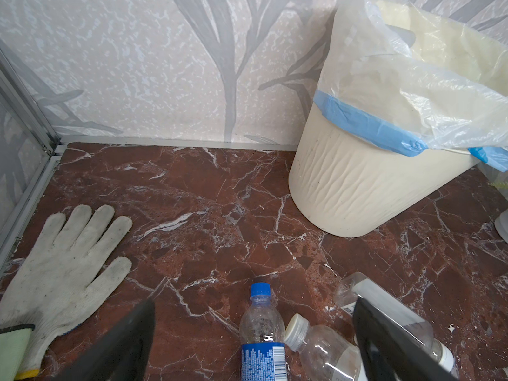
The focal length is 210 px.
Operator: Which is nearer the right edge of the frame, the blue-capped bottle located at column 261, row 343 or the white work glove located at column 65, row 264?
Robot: the blue-capped bottle
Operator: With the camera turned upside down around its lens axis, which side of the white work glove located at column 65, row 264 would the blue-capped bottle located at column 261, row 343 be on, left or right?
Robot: left
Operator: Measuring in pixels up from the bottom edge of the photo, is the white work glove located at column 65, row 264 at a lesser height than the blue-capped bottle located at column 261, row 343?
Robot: no
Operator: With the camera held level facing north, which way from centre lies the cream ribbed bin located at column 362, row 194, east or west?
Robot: east
